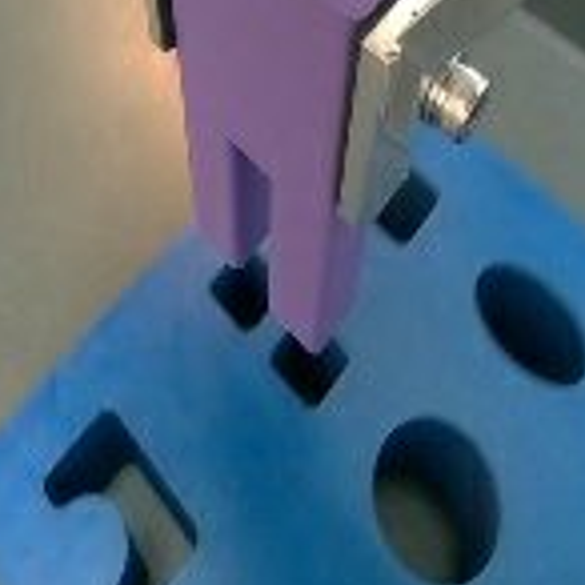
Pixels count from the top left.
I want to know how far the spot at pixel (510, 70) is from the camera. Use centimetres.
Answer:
Roughly 36.3 cm.
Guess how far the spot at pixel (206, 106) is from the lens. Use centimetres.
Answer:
15.5 cm from the camera.
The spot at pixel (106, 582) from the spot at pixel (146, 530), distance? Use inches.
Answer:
Roughly 2.1 in.
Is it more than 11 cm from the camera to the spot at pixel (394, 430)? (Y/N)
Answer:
Y
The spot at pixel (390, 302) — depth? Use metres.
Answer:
The depth is 0.246 m.
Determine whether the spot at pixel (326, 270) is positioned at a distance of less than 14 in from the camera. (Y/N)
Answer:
Y
